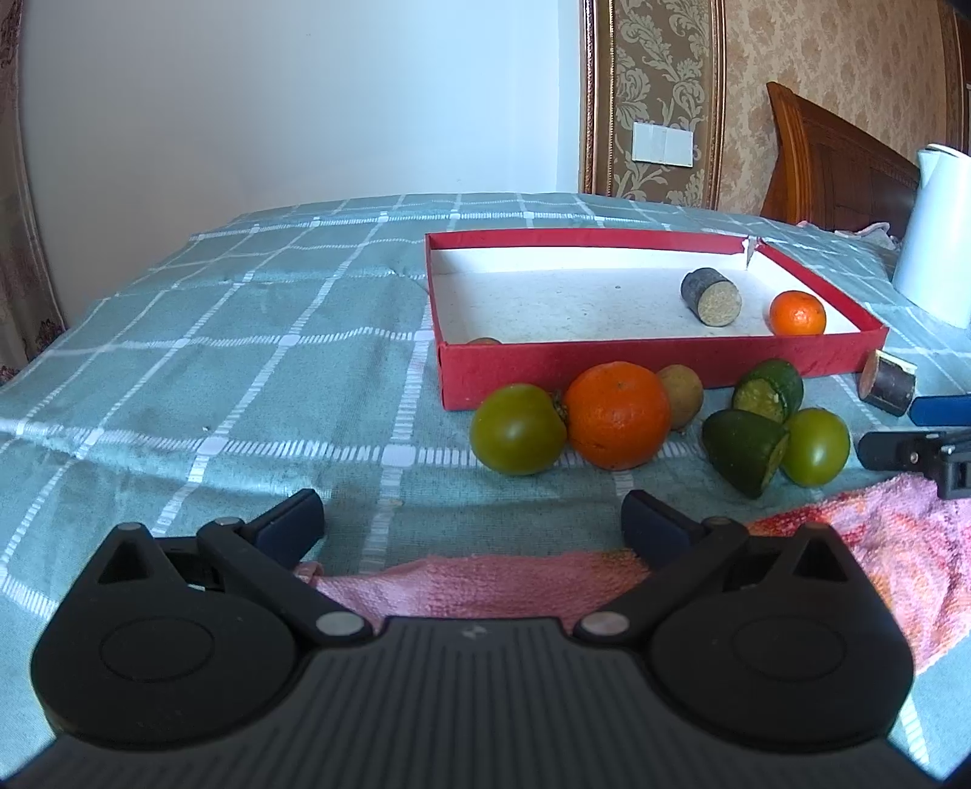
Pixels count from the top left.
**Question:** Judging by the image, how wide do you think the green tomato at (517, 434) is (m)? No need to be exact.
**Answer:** That'd be about 0.03 m.

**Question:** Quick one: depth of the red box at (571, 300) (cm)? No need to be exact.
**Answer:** Looks like 30 cm.

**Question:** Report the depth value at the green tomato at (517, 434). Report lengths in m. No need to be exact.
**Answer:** The green tomato at (517, 434) sits about 0.16 m away.

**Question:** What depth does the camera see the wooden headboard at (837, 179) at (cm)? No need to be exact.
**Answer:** It's about 94 cm away.

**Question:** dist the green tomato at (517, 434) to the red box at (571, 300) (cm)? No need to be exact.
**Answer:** Close to 17 cm.

